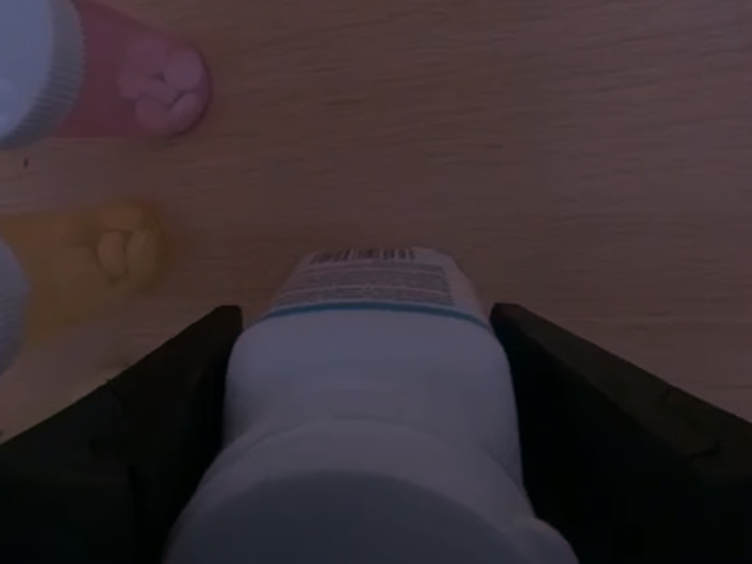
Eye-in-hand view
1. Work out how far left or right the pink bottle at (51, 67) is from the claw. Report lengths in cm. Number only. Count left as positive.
4.3
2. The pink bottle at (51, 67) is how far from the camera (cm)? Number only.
8.0
